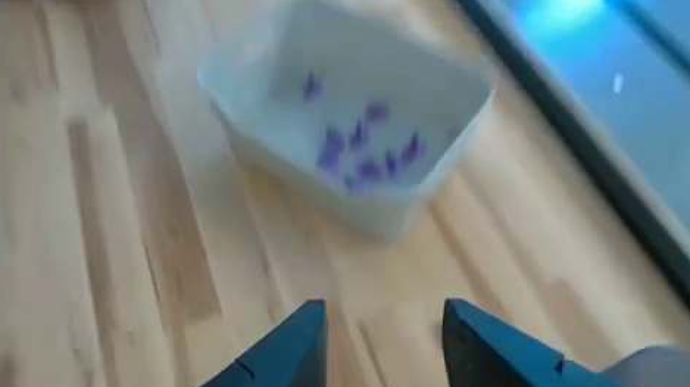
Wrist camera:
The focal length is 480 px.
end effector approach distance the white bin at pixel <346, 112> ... 13.7 inches
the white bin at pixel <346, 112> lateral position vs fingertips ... left: 0.5 inches
